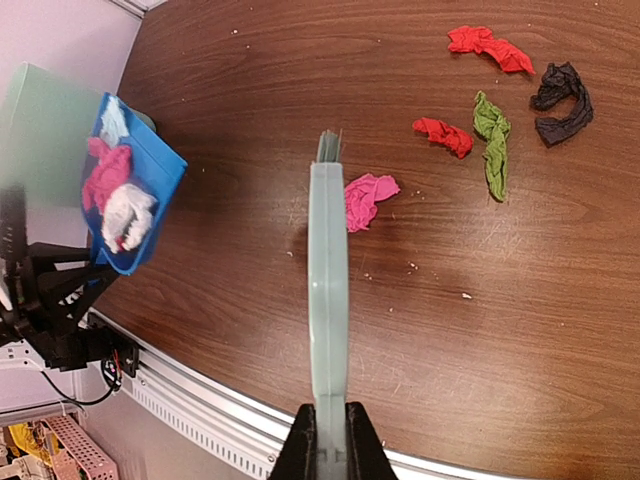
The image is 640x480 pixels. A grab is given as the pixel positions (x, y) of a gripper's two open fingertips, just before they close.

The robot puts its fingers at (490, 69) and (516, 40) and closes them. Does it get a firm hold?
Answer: Yes

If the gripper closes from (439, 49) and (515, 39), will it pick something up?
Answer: Yes

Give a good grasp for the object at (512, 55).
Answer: [[475, 63], [521, 46]]

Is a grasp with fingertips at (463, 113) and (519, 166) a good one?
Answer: Yes

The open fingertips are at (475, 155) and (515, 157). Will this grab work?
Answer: Yes

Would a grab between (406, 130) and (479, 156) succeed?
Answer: Yes

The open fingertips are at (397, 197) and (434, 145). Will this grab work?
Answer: No

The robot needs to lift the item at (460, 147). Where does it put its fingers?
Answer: [[434, 156], [454, 117]]

